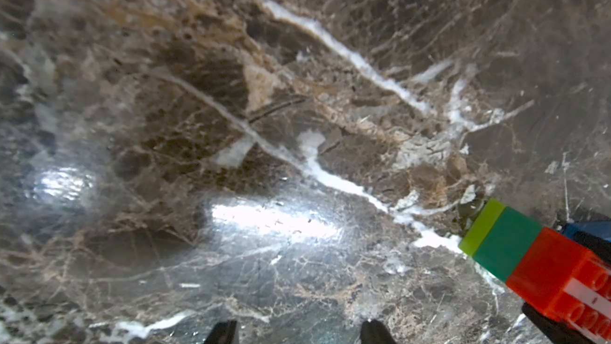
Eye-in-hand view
Question: How much does the dark-green brick at 506,246 measure along its longest side (metres)? Answer in JSON.
Answer: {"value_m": 0.032}

Question: depth check: the lime brick at 481,230 vs the red brick at 552,271, which is farther
Answer in JSON.
Answer: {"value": "lime brick"}

